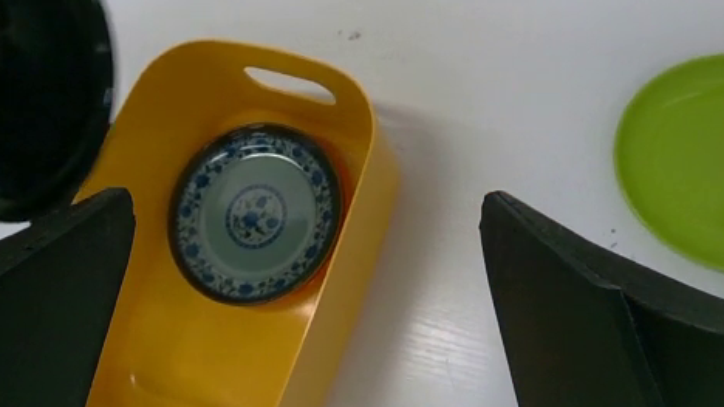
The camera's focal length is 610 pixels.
Q: Which way should the camera pan to push the green plate at (710, 153) further from the centre of the view, left or right?
A: left
Q: Which side border of the image, left or right, has more space between it and the smooth yellow-orange plastic bin at (209, 392)?
A: right
